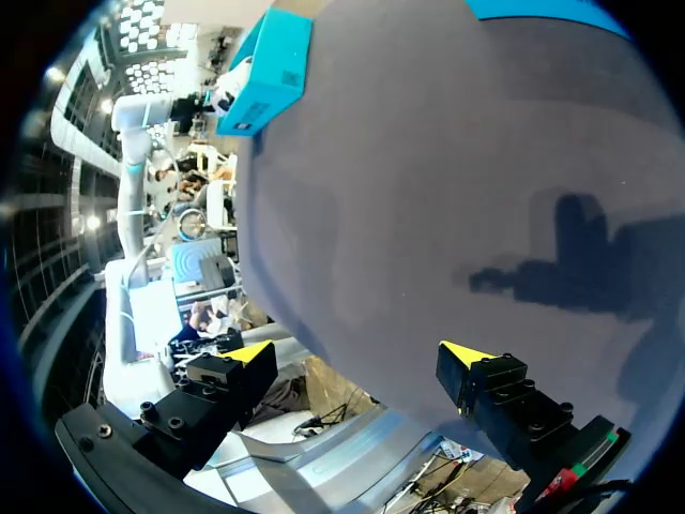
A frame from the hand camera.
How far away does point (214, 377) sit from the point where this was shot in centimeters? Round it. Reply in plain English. Measured from the camera, point (214, 377) is 7 cm away.
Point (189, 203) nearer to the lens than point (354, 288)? no
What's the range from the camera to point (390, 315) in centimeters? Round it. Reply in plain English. The camera is separated from point (390, 315) by 34 cm.
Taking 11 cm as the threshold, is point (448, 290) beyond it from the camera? yes
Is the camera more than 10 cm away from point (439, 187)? yes
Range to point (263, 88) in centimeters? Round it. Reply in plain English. In this image, the depth of point (263, 88) is roughly 35 cm.
